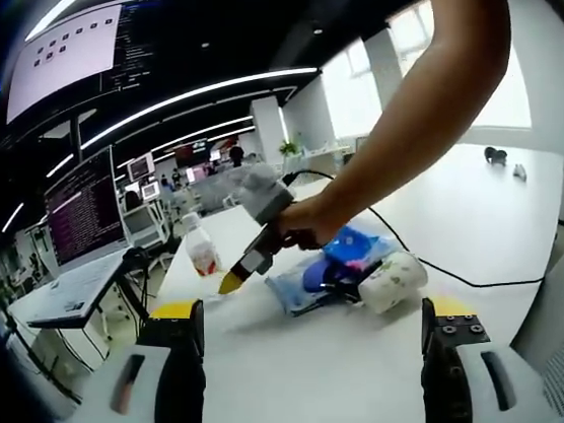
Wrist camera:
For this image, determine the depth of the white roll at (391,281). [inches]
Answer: Roughly 9.4in from the viewpoint.
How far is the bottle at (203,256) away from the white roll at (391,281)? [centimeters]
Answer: I'd say 30.8cm.
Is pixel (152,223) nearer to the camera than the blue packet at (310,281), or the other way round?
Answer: The blue packet at (310,281), it seems.
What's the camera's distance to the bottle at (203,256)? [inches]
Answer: I'd say 14.4in.
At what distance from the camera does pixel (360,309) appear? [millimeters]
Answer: I'd say 277mm.
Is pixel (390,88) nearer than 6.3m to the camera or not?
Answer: yes
